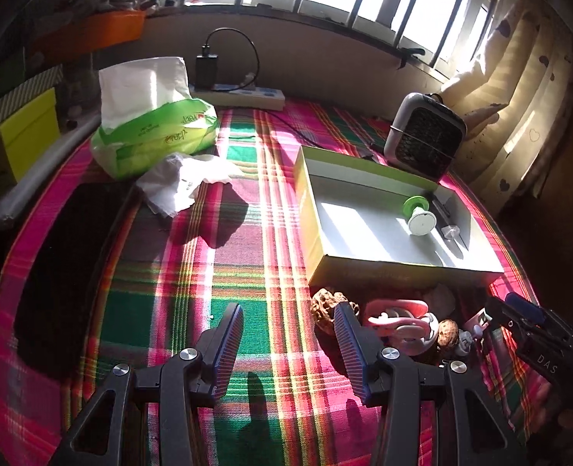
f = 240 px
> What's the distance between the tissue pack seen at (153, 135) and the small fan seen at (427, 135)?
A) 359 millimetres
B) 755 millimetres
A) 359 millimetres
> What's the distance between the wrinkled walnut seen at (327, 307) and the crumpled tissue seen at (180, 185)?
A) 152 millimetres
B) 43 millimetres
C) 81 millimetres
A) 152 millimetres
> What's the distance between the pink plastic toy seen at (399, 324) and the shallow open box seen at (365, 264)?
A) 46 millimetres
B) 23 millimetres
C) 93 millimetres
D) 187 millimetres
A) 46 millimetres
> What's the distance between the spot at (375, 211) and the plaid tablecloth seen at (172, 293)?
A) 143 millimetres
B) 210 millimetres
B) 210 millimetres
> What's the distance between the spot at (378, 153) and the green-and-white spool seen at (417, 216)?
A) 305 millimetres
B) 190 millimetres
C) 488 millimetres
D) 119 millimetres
B) 190 millimetres
